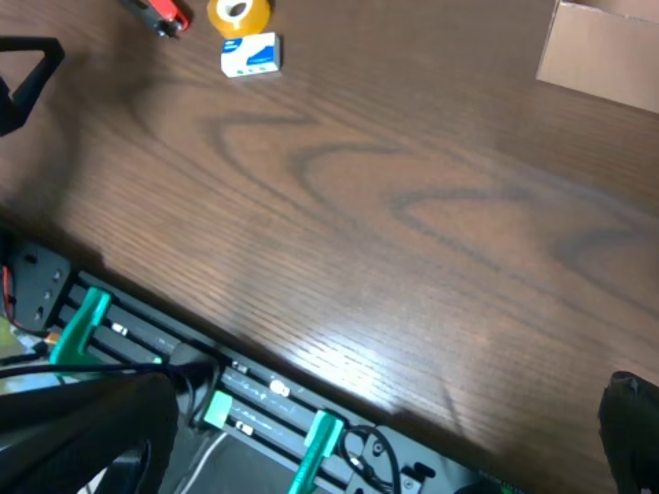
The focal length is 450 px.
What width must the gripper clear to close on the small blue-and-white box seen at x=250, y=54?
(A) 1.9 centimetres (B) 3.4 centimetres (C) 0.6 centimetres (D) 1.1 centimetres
B

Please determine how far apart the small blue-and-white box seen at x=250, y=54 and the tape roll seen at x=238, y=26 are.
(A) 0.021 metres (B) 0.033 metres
B

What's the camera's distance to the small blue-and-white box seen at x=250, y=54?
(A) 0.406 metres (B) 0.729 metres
A

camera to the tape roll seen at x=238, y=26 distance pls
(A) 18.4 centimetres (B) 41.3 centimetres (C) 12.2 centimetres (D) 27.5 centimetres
B

